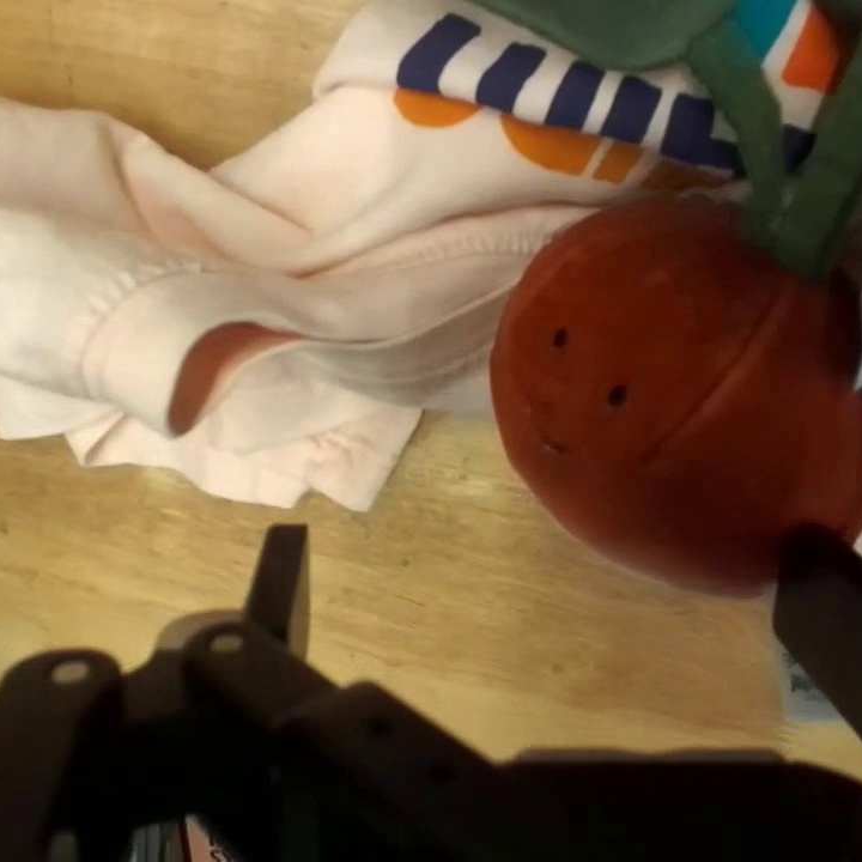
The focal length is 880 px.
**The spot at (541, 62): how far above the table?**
Relative to the table, the height of the spot at (541, 62) is 44 mm.

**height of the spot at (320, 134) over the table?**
Measured up from the table, the spot at (320, 134) is at 26 mm.

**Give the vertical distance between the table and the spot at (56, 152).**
The spot at (56, 152) is 44 mm above the table.

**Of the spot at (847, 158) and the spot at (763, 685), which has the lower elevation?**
The one that's lower is the spot at (763, 685).

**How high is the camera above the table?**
The lens's height over the table is 226 mm.

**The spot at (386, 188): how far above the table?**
Measured up from the table, the spot at (386, 188) is at 36 mm.

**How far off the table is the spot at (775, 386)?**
Relative to the table, the height of the spot at (775, 386) is 81 mm.

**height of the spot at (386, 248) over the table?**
Relative to the table, the height of the spot at (386, 248) is 38 mm.

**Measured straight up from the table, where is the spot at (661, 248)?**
Measured up from the table, the spot at (661, 248) is at 64 mm.

